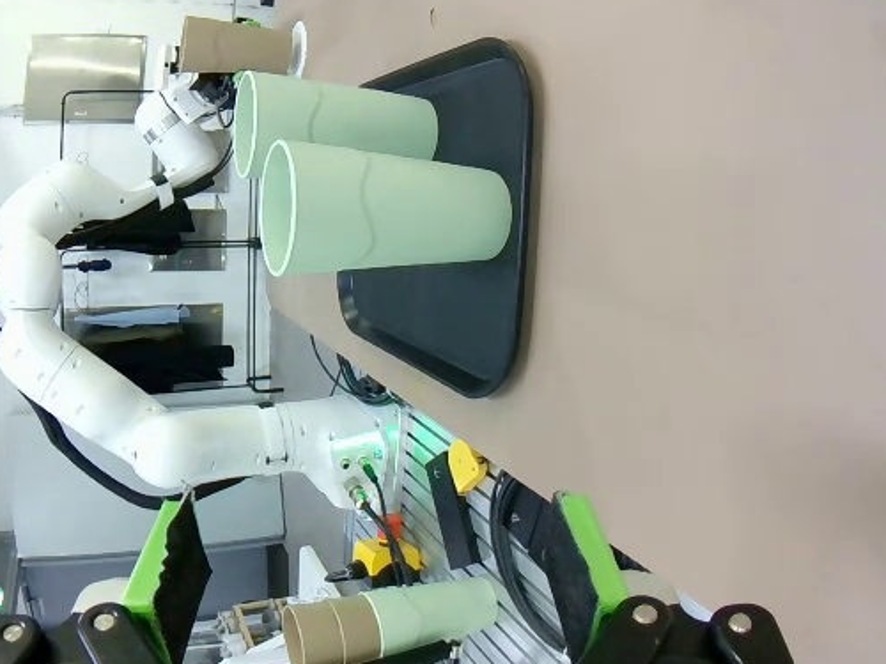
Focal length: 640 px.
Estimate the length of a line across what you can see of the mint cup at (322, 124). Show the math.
Actual size ≈ 16.9 cm
Opposite edges: (234, 124), (436, 124)
Apparent size = 436 − 234 = 202 px
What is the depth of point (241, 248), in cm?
413.8
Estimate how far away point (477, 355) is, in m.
0.483
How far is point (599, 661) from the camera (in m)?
0.082
